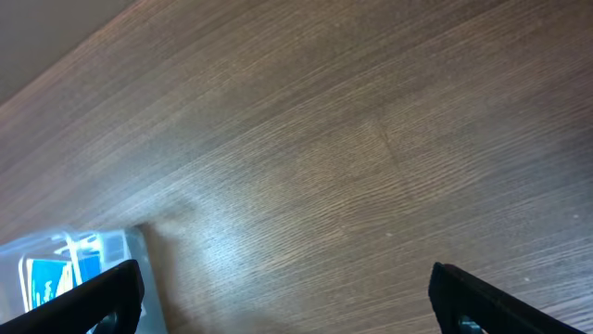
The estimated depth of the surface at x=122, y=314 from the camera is 8 cm.
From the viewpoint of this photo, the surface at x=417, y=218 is 29 cm away.
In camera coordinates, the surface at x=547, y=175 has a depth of 26 cm.
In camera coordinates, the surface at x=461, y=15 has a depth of 29 cm.
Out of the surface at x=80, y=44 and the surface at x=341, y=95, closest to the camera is the surface at x=341, y=95.
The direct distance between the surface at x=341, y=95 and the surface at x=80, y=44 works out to 38 cm.
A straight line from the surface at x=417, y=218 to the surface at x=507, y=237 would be 8 cm long.
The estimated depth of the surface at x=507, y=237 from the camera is 27 cm.
